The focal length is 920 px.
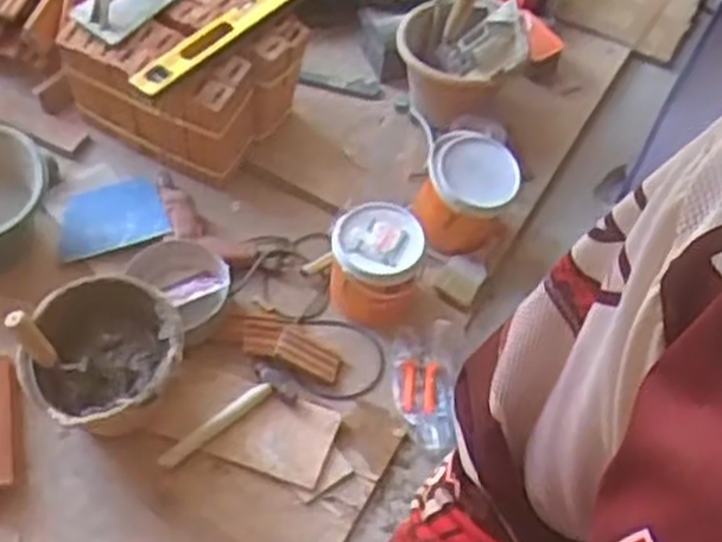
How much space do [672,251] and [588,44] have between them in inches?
73.85

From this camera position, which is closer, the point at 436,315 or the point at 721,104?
the point at 436,315

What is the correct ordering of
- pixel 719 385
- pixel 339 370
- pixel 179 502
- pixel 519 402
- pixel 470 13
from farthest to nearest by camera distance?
1. pixel 470 13
2. pixel 339 370
3. pixel 179 502
4. pixel 519 402
5. pixel 719 385

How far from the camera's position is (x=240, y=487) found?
1.476 meters

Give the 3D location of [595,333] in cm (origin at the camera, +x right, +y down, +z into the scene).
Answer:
(8.9, 2.4, 35.6)

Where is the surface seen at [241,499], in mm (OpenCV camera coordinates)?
(-193, 370, 1466)

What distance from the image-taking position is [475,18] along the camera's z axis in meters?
1.809

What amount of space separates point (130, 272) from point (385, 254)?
434 millimetres

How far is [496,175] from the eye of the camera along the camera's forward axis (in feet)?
5.542

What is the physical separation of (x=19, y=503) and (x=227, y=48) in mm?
856

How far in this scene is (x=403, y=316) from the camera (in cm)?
163.5

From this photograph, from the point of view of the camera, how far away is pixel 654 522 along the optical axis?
260mm

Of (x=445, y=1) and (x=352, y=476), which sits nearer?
(x=352, y=476)

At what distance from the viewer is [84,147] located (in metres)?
1.817

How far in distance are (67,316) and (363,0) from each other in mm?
931

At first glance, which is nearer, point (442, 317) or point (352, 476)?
point (352, 476)

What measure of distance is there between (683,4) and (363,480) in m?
1.385

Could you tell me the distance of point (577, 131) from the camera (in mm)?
1956

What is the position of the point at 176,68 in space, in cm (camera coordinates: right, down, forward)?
(-31.9, -34.7, 161.1)

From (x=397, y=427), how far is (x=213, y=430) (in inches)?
12.18

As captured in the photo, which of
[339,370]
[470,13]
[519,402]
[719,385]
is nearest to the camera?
[719,385]

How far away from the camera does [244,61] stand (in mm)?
1677

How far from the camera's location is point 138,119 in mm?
1687
